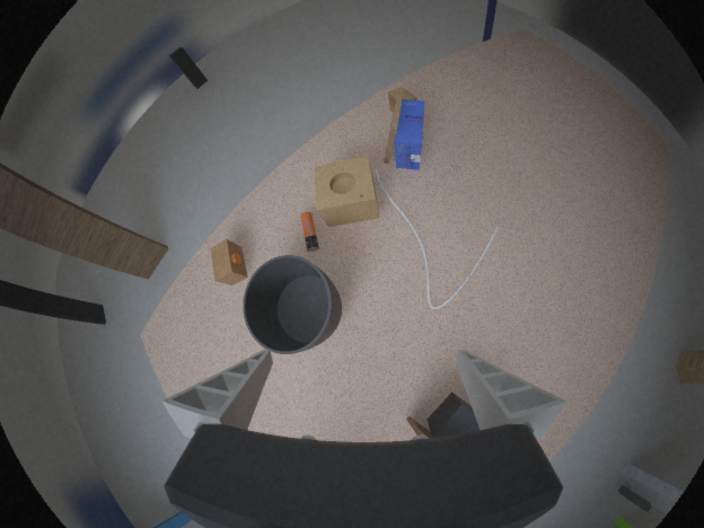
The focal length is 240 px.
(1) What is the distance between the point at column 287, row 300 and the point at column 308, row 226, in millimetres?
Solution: 134 mm
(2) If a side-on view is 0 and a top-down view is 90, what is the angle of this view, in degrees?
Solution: 72 degrees
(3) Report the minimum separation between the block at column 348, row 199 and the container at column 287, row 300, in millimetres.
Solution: 80 mm
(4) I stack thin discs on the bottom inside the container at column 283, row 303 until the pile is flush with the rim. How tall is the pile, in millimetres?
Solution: 87 mm
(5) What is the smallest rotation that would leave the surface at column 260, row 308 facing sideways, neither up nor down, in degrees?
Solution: 4 degrees
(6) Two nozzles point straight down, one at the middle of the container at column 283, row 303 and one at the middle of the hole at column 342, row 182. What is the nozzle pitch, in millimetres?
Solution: 201 mm
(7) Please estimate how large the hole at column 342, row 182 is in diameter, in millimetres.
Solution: 41 mm
